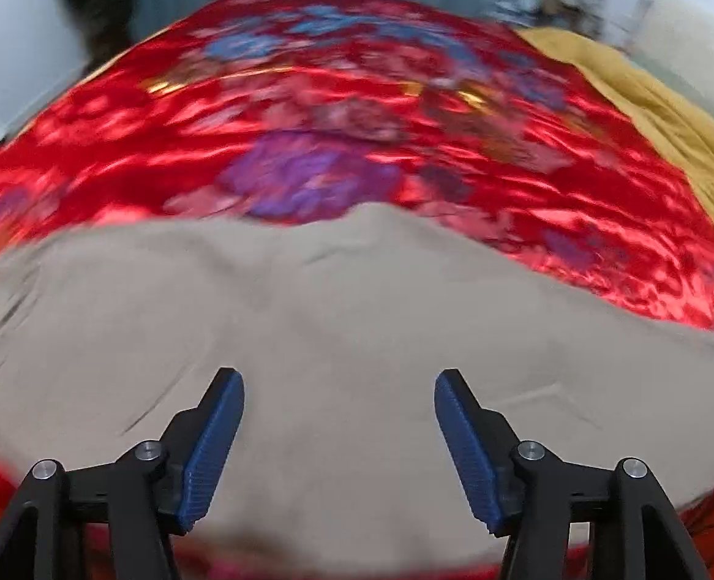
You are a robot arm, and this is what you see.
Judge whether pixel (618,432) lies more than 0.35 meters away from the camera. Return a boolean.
False
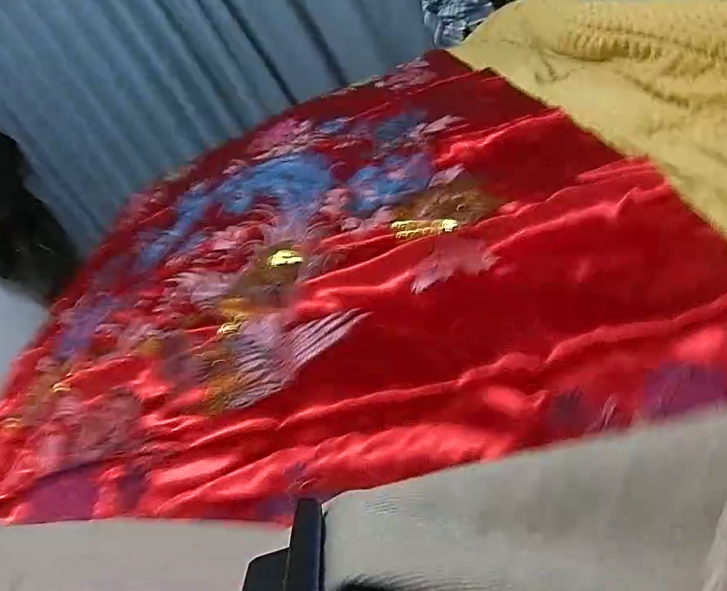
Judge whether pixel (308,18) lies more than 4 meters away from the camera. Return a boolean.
False
